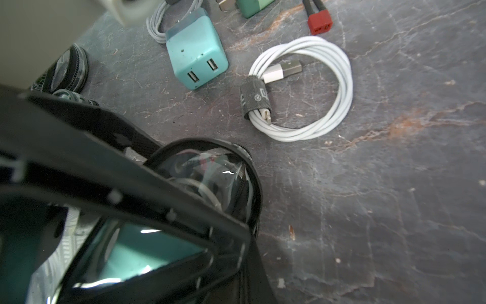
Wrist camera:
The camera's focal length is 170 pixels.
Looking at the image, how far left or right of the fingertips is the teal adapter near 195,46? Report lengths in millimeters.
The left/right gap between the gripper fingers and the teal adapter near 195,46 measures 34 mm to the left.

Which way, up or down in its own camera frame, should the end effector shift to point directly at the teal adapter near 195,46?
To face the teal adapter near 195,46 head-on, the arm should shift in its camera frame up.

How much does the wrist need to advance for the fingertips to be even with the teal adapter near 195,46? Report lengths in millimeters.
To be level with the teal adapter near 195,46, the gripper must still advance 82 mm.

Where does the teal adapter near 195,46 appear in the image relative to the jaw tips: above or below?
The teal adapter near 195,46 appears above the jaw tips in the image.

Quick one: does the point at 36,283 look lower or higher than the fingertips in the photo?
The point at 36,283 is lower in the photo.

